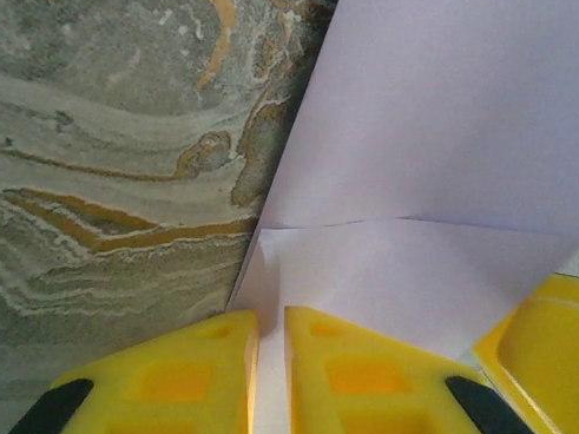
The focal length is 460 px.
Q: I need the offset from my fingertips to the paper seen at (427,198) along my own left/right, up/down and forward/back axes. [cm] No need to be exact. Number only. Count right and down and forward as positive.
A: [4, -1, 3]
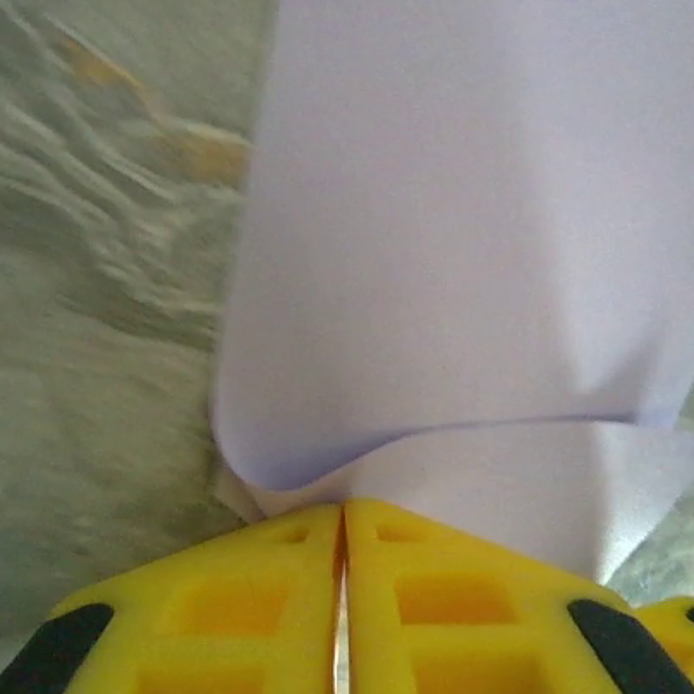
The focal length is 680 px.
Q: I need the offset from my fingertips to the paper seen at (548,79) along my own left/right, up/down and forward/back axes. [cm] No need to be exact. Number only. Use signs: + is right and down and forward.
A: [3, -6, 2]
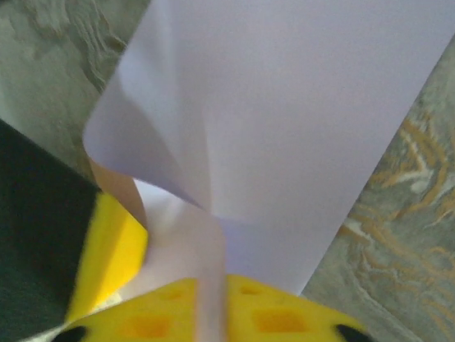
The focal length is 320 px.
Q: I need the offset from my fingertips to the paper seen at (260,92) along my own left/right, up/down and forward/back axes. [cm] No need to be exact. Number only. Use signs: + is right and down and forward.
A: [2, -5, 4]
